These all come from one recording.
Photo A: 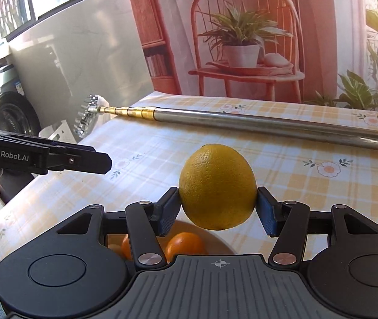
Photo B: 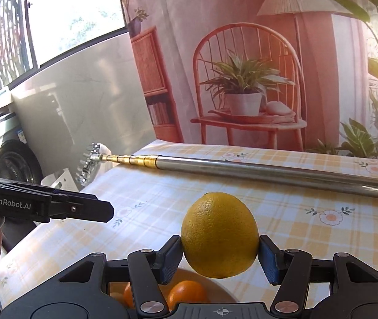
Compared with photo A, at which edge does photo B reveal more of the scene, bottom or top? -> top
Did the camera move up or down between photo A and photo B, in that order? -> up
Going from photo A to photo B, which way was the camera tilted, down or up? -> up
